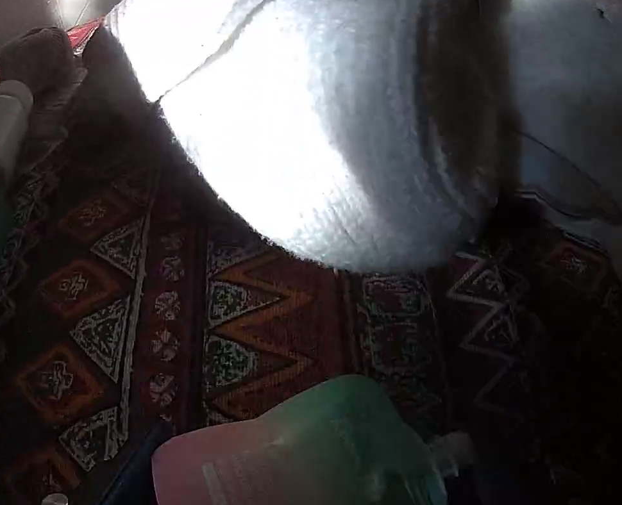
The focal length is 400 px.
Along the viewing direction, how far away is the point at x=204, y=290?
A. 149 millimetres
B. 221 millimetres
A. 149 millimetres
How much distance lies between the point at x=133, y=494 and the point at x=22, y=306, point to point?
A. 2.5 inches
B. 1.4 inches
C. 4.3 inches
C. 4.3 inches
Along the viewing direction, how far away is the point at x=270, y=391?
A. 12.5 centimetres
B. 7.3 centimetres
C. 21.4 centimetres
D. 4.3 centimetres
A. 12.5 centimetres
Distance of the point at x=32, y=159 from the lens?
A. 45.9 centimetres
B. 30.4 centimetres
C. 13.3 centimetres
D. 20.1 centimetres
D. 20.1 centimetres
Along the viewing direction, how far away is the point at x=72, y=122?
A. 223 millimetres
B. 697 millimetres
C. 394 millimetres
A. 223 millimetres
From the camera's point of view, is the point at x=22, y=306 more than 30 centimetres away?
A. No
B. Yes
A. No
